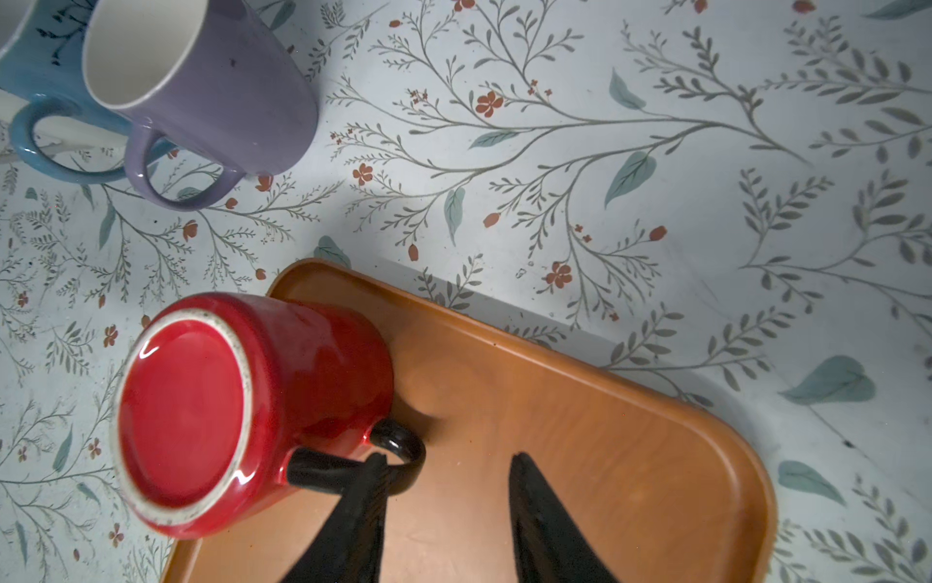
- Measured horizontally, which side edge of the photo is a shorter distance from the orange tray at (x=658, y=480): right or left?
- Right
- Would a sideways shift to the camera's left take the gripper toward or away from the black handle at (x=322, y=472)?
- Toward
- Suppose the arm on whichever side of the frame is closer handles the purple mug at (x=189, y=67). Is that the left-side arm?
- Yes
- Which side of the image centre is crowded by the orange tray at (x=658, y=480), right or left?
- Right
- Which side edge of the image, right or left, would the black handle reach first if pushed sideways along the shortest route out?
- Left
